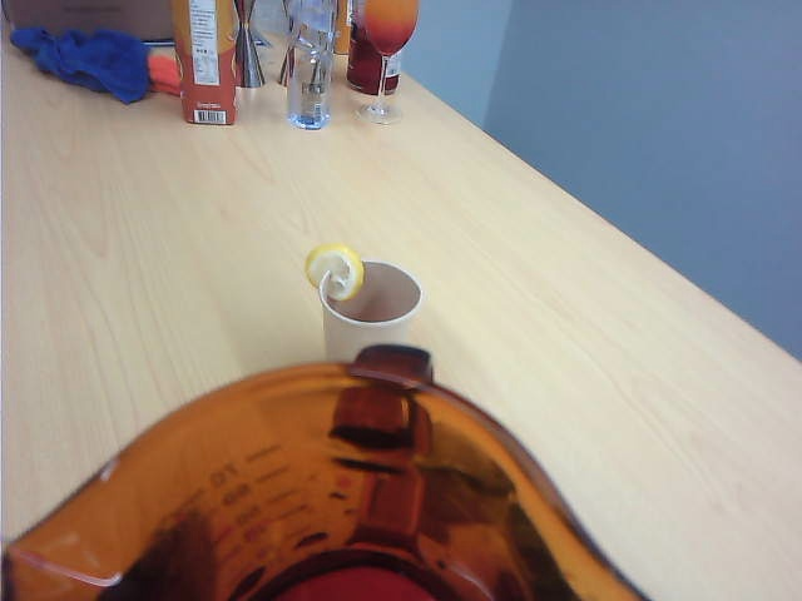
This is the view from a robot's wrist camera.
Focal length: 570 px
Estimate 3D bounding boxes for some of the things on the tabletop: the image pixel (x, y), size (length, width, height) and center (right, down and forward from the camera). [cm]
white paper cup: [389, 297], [7.5, 6.3, 9.5], [-2.5, 3.0, 43.7] cm

